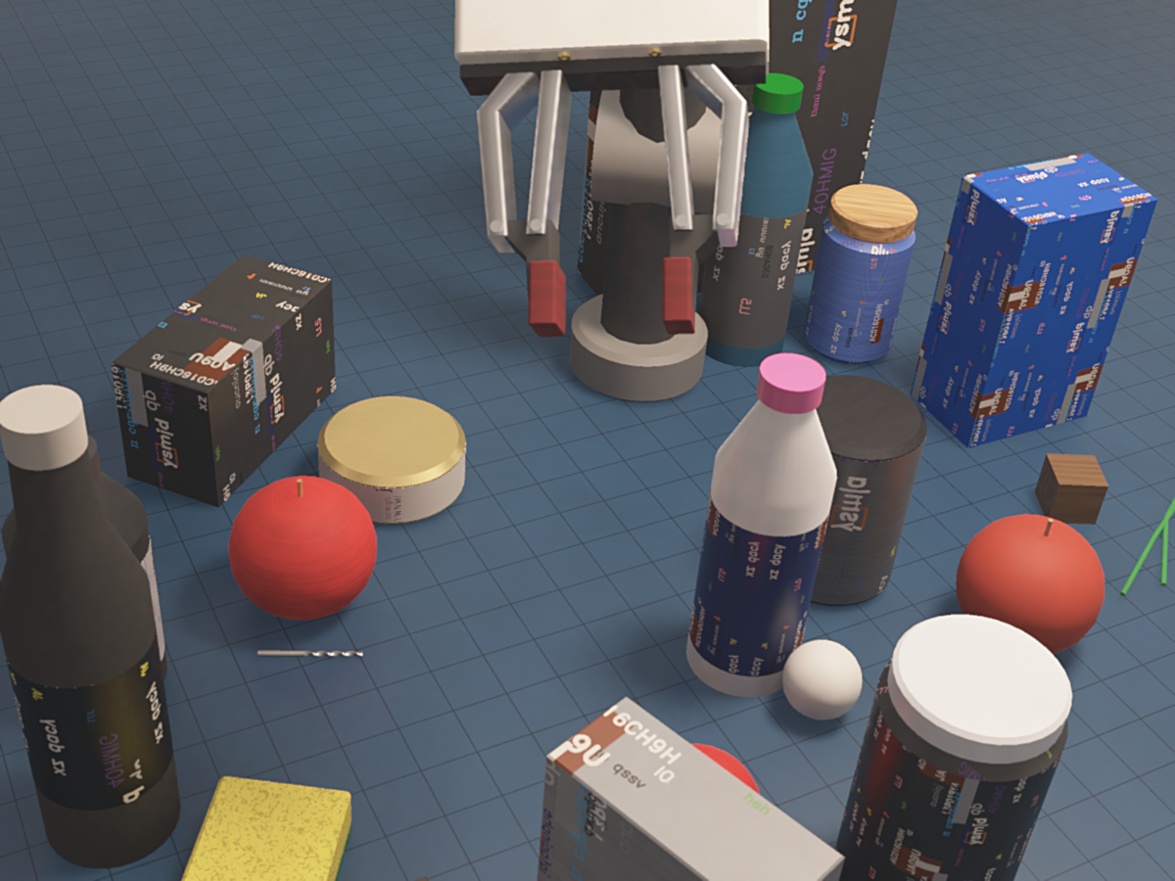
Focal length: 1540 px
measured depth of the can at 395,457: 87.2 cm
sensor-to-bottle at 81,647 distance: 60.0 cm
the box at 1029,296 camera distance: 91.4 cm
